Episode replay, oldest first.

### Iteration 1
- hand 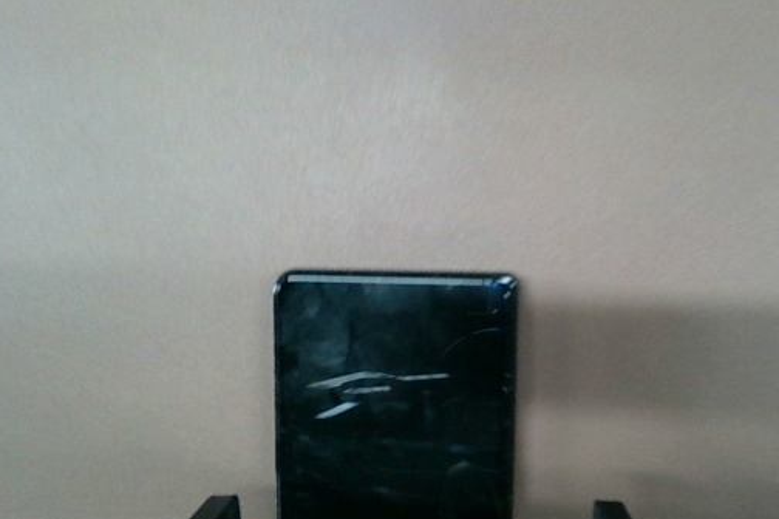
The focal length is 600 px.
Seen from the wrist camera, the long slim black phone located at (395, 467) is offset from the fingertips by 0.4 in to the left.
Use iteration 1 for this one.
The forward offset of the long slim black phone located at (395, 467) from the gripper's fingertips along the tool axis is 0.7 in.

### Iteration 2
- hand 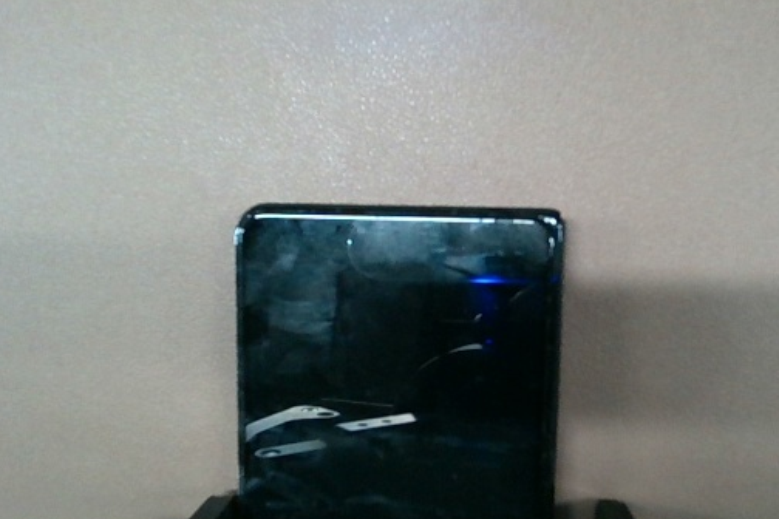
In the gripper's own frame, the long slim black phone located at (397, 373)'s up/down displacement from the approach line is 1.8 in up.
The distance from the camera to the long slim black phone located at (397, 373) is 5.1 in.
